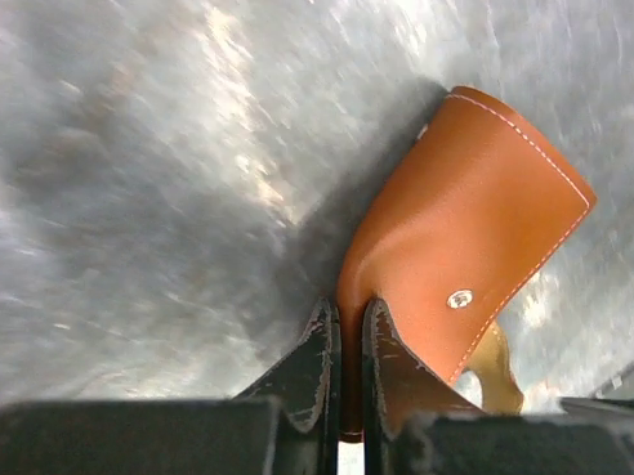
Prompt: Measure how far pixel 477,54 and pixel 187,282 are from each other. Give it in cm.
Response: 10.4 centimetres

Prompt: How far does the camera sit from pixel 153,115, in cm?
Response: 11.4 centimetres

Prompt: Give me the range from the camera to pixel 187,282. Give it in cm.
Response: 13.4 centimetres

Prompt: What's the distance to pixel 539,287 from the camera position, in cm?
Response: 20.5 centimetres

